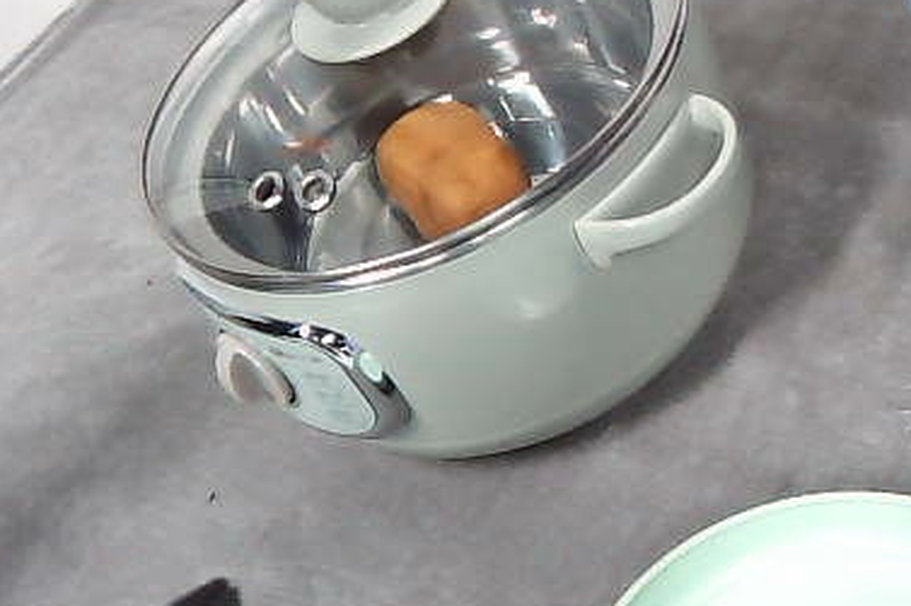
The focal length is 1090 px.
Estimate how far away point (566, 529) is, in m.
0.456
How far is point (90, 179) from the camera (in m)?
0.737
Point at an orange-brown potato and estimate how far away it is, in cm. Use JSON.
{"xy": [445, 165], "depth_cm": 46.9}
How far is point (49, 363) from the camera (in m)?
0.631
